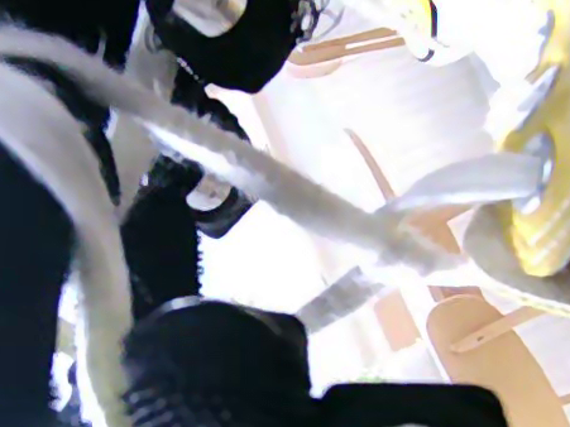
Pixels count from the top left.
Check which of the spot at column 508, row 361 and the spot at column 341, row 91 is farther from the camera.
When the spot at column 508, row 361 and the spot at column 341, row 91 are compared by camera distance, the farther is the spot at column 341, row 91.
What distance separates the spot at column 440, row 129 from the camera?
Along the camera's viewing axis, the spot at column 440, row 129 is 513 millimeters out.
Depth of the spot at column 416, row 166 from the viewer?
Relative to the camera, the spot at column 416, row 166 sits at a depth of 506 millimeters.
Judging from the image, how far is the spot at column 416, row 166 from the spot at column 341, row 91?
The real-world distance between the spot at column 416, row 166 and the spot at column 341, row 91 is approximately 86 millimeters.
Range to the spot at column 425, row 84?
The camera sees the spot at column 425, row 84 at a depth of 529 millimeters.
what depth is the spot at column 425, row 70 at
From where the picture was taken, the spot at column 425, row 70 is about 536 millimeters away.
